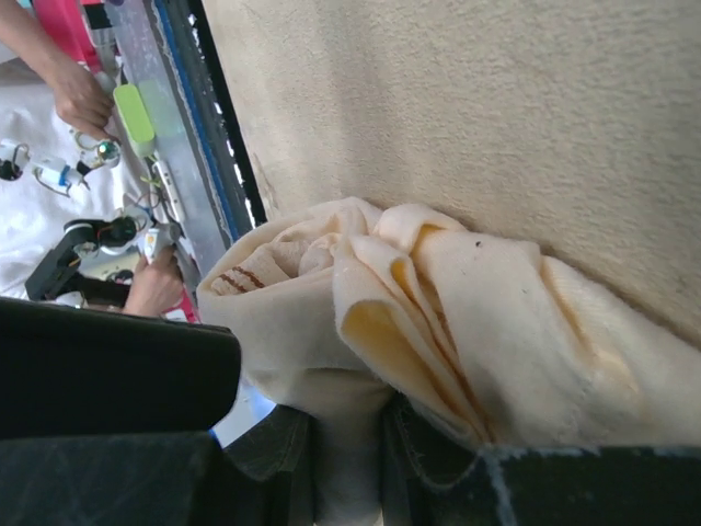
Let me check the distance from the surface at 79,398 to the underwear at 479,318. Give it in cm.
5.9 centimetres.
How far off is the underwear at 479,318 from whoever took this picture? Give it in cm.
7.6 centimetres.
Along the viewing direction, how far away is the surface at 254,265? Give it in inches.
5.0 inches.
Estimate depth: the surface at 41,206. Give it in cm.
108.8 centimetres.
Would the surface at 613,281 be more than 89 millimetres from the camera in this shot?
No.
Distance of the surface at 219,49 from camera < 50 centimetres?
Yes.
